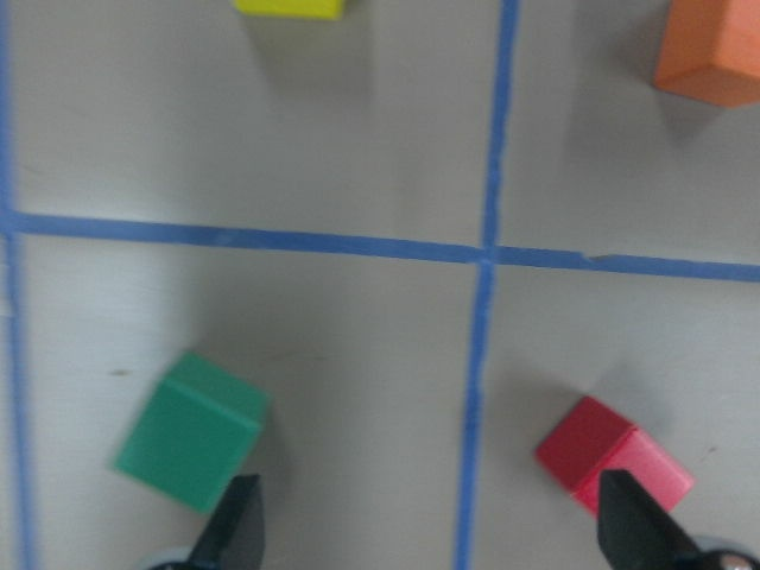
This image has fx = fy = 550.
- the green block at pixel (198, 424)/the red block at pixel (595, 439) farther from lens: the red block
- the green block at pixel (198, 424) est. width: 49 mm
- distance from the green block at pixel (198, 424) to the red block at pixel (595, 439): 199 mm
